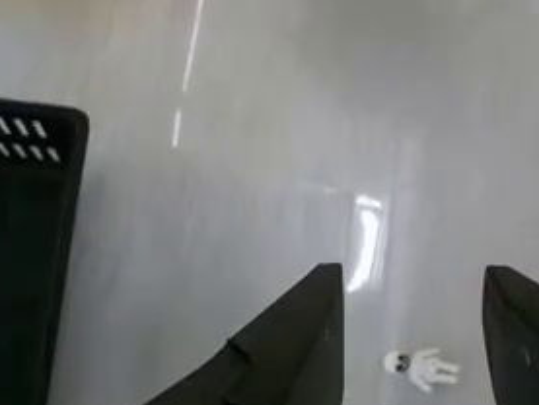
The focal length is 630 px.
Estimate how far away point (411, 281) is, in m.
0.305
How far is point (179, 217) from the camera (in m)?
0.291
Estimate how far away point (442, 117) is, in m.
0.325
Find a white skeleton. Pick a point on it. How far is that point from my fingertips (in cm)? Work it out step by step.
Where the fingertips would meet: pixel (417, 294), depth ≈ 11.0 cm
White skeleton: pixel (421, 365), depth ≈ 29.1 cm
Forward = object depth - fingertip depth = 29.1 - 11.0 = 18.1 cm
Right of the fingertips ≈ 1.8 cm
Down from the fingertips ≈ 6.5 cm
Total distance = √(forward² + right² + down²) = √(18.1² + 1.8² + 6.5²) = 19.3 cm
